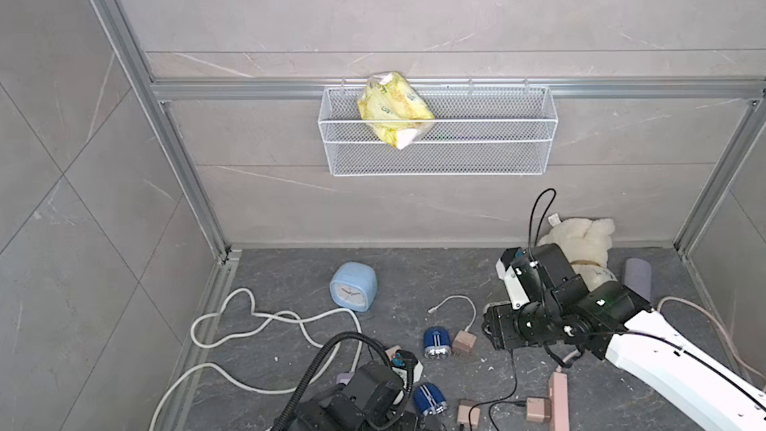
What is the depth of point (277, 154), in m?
1.061
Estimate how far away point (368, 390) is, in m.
0.596
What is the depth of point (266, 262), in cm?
120.7
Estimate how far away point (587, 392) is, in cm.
97.7
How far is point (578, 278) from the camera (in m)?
0.611
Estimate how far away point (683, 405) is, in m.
0.498
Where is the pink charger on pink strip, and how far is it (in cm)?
(538, 410), 92.7 cm
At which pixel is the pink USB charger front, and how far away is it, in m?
(464, 341), 1.025 m
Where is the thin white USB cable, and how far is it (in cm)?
(433, 309), 109.2 cm
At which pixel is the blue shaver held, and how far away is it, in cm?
(438, 342), 101.3 cm
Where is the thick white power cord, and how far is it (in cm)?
(237, 382), 96.9 cm
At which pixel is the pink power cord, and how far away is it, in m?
(667, 298), 1.096 m
